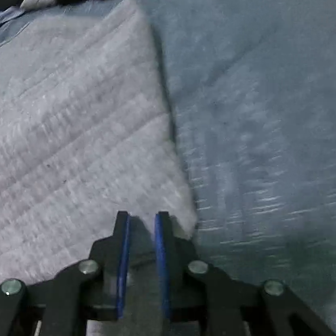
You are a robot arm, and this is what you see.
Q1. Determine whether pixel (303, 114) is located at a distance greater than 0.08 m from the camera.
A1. Yep.

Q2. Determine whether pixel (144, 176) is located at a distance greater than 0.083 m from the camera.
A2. Yep.

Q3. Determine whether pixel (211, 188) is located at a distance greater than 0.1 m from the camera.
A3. Yep.

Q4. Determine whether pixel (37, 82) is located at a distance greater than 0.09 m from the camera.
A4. Yep.

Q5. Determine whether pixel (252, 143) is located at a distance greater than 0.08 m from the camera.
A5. Yep.

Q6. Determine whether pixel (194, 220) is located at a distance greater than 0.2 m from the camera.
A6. Nope.

